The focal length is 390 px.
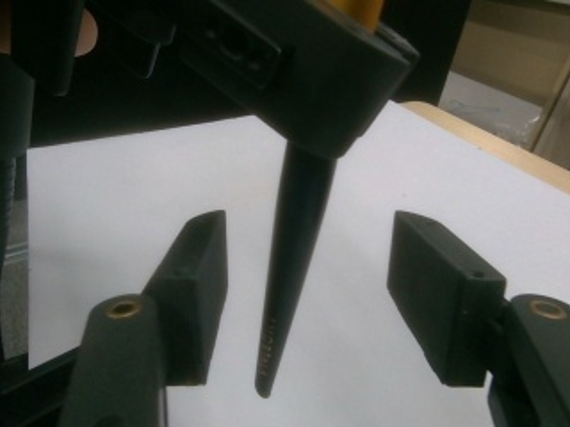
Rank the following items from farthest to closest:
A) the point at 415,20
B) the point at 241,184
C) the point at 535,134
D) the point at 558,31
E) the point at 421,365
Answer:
the point at 535,134 > the point at 558,31 > the point at 415,20 > the point at 241,184 > the point at 421,365

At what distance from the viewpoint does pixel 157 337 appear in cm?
6.1

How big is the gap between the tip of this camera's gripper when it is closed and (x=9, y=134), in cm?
12.5

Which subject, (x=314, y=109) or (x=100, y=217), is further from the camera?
(x=100, y=217)

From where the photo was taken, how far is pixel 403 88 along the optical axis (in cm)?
135.3

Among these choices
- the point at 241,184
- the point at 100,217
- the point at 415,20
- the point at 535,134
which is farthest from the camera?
the point at 535,134

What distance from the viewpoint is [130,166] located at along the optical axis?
0.40 m

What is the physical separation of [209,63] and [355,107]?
1.24 inches

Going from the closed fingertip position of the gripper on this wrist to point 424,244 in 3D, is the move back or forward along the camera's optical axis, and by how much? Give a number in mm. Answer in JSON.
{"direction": "back", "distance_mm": 26}

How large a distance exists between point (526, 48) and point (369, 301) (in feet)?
5.46

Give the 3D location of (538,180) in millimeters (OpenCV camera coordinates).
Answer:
(276, -36, 427)

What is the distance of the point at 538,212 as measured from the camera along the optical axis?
0.38 m

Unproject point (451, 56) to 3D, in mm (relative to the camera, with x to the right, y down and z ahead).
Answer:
(543, -516, 1275)

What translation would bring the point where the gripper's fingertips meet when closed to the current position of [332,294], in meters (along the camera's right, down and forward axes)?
(0.028, 0.050, 0.168)

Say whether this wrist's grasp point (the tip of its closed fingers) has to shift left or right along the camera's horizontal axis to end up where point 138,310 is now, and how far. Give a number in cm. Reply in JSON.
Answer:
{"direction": "left", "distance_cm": 3.1}

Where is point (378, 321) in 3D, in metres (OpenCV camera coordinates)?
(0.063, 0.073, 0.264)

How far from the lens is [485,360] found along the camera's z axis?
0.07 meters

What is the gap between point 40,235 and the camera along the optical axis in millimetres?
309

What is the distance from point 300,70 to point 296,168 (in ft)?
0.07

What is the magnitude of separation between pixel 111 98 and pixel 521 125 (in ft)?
6.86

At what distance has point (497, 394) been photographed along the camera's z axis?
7.1cm

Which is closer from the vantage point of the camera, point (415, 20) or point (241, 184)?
point (241, 184)

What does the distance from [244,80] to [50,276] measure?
0.27m

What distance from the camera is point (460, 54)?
1768 millimetres

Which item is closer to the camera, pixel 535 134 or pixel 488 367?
pixel 488 367

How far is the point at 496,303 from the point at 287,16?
6.5 centimetres

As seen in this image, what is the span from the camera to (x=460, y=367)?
0.257 feet
